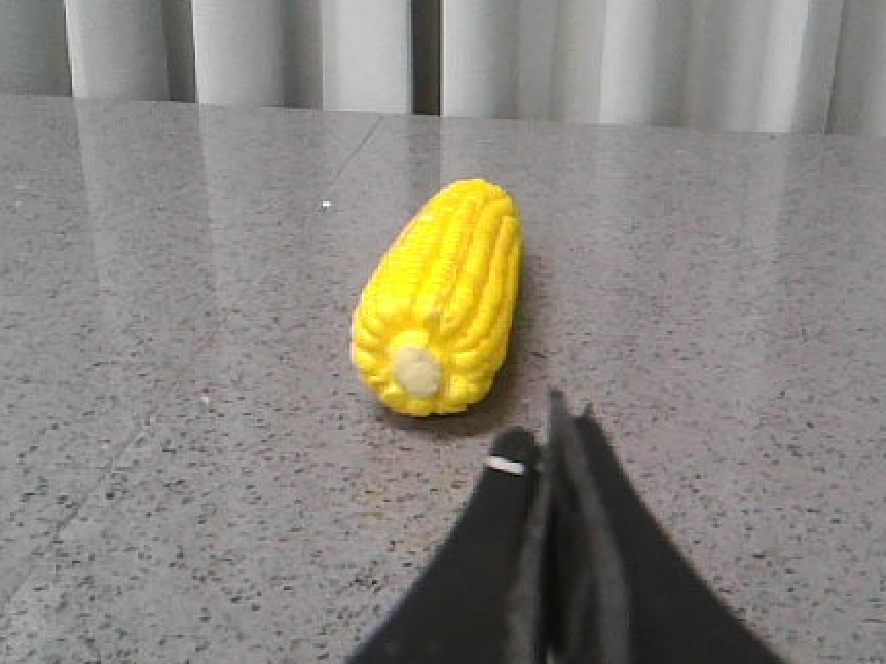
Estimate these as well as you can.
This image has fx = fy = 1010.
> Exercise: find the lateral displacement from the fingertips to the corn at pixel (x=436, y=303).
Left 34 millimeters.
